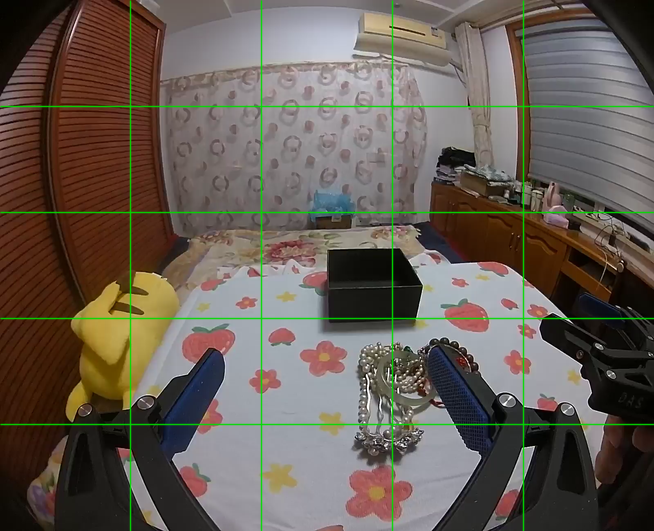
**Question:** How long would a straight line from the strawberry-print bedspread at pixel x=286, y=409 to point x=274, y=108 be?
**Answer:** 7.1 feet

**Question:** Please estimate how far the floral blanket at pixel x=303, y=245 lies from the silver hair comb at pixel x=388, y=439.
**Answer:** 4.0 feet or so.

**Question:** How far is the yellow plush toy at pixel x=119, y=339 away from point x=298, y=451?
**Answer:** I get 1.5 feet.

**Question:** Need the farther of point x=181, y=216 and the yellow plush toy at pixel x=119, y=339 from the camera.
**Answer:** Point x=181, y=216.

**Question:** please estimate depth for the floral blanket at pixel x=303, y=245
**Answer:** Around 4.4 feet.

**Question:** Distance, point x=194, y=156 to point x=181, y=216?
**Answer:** I get 1.9 feet.

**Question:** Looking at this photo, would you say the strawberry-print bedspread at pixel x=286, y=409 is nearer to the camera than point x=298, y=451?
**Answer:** no

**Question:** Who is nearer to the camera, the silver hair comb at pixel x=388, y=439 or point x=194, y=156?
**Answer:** The silver hair comb at pixel x=388, y=439, by the look of it.

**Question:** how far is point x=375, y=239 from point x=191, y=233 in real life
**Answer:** That's roughly 5.7 feet.

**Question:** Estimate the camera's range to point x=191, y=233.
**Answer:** Looks like 7.0 feet.

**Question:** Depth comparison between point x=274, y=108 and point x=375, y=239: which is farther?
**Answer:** That would be point x=274, y=108.

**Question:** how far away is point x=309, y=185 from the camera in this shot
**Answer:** It's roughly 6.8 feet from the lens.

